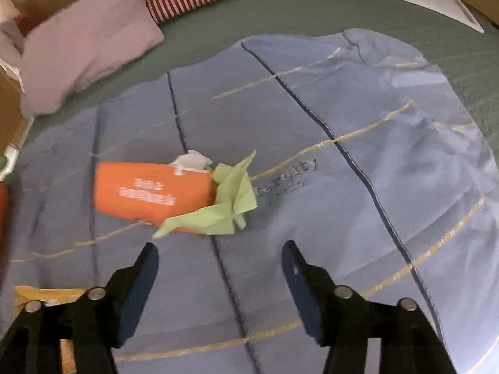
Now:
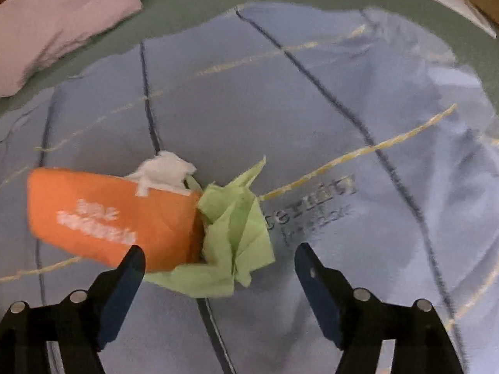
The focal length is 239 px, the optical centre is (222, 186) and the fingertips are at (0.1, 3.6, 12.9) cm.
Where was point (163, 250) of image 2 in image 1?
[191, 205]
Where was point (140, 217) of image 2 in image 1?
[177, 187]
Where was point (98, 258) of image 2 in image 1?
[147, 218]
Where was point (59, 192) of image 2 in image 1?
[121, 175]
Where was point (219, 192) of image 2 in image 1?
[224, 167]
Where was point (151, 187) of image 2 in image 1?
[184, 170]
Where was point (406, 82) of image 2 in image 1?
[370, 89]
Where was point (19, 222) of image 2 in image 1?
[73, 209]
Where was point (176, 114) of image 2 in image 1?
[198, 126]
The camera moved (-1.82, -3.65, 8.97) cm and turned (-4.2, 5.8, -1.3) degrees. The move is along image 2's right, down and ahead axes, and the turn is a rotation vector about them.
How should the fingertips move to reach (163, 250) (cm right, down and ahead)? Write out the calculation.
In image 1: (191, 205)
Lens distortion: small
Without the rotation = (191, 205) rotated by (4.2, -5.8, 1.3) degrees = (166, 187)
Parallax in y = 187 − 250 = -63 px
Pixels from centre = 187 − 186 = 1 px
Depth = (focal length × move down − pixels from centre × move ahead) / parallax = (239 × (-3.65) − 1 × 8.97) / (-63) = (-872.35 − 8.97) / (-63) = -881.32 / (-63) = 14.0 cm
Right of the camera ≈ -3.6 cm
Down from the camera ≈ 3.9 cm
From the fingertips = (right, down, depth) − fingertips = (-3.6, 3.9, 14.0) − (0.1, 3.6, 12.9) = (-3.7, 0.3, 1.1) cm
Is that point where the fingertips would close? maybe
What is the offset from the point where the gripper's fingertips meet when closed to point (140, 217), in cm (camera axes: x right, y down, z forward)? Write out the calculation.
In image 1: (177, 187)
Lens distortion: small
Without the rotation = (177, 187) rotated by (4.2, -5.8, 1.3) degrees = (151, 168)
Parallax in y = 168 − 217 = -49 px
Pixels from centre = 168 − 186 = -18 px
Depth = (focal length × move down − pixels from centre × move ahead) / parallax = (239 × (-3.65) − (-18) × 8.97) / (-49) = (-872.35 − (-161.46)) / (-49) = -710.89 / (-49) = 14.5 cm
Right of the camera ≈ -5.2 cm
Down from the camera ≈ 2.0 cm
From the fingertips = (right, down, depth) − fingertips = (-5.2, 2.0, 14.5) − (0.1, 3.6, 12.9) = (-5.3, -1.6, 1.6) cm
Is that point where the fingertips would close? no
